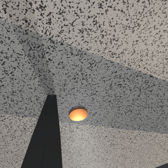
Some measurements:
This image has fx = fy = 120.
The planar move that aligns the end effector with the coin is 2.9 cm to the right and 2.9 cm down.
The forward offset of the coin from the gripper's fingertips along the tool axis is 0.7 cm.
